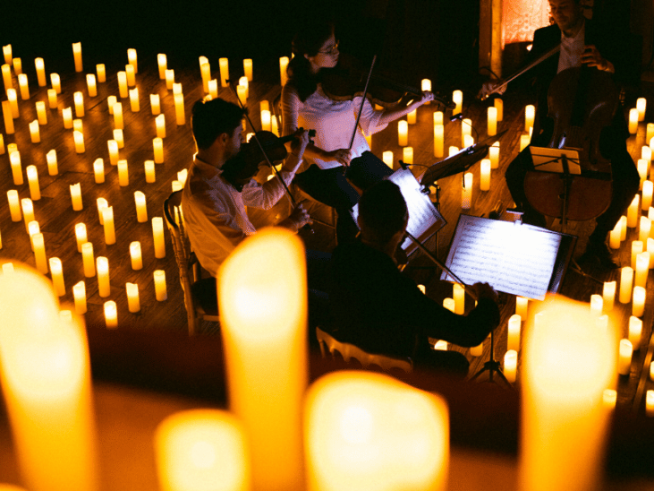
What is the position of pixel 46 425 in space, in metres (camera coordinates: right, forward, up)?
(-0.35, 1.13, -0.22)

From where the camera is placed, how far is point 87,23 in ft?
22.5

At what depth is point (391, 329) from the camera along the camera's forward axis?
111 inches

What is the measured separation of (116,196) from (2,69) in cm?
166

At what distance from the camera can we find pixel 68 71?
6283mm

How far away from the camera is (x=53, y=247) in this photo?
4.49m

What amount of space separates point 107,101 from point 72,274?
5.89 feet

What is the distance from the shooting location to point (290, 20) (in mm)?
6629

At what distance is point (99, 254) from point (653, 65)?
3.73 m

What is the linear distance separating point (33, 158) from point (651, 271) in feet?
11.4

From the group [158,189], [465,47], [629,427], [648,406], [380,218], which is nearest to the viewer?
[629,427]

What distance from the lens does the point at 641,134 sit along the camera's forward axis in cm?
524

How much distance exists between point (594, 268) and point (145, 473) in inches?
133

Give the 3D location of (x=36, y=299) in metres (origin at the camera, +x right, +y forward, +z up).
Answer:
(-0.36, 1.11, -0.07)

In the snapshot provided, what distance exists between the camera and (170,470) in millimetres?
1092

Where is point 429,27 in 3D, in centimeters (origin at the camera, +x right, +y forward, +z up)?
(69, 597, 146)

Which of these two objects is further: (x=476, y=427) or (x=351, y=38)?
(x=351, y=38)

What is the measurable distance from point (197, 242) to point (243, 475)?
241 centimetres

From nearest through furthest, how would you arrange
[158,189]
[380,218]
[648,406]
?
[380,218]
[648,406]
[158,189]

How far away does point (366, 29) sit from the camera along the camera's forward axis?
6293 millimetres

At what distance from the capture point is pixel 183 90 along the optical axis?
5971mm

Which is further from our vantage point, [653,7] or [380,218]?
[653,7]

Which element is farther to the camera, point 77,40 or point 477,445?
point 77,40
